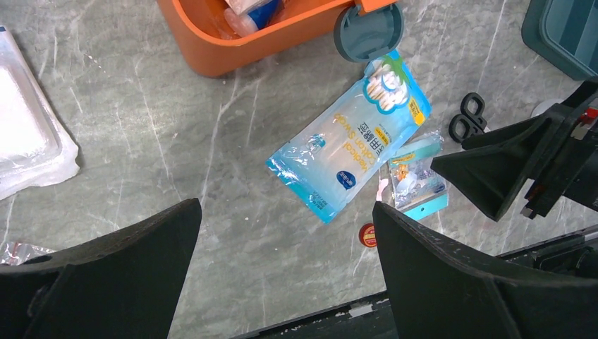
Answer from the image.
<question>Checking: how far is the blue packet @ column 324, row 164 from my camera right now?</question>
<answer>approx. 300 millimetres</answer>
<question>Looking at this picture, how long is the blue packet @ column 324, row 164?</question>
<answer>approx. 172 millimetres</answer>
